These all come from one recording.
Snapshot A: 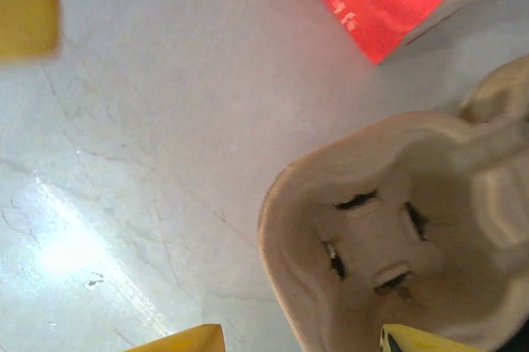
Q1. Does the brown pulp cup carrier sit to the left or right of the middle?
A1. Right.

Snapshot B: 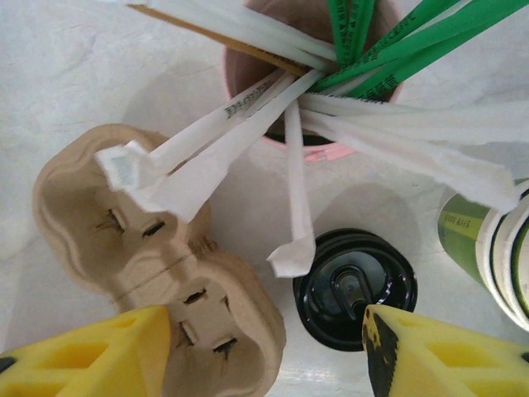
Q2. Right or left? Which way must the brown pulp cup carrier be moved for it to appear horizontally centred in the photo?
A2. Right.

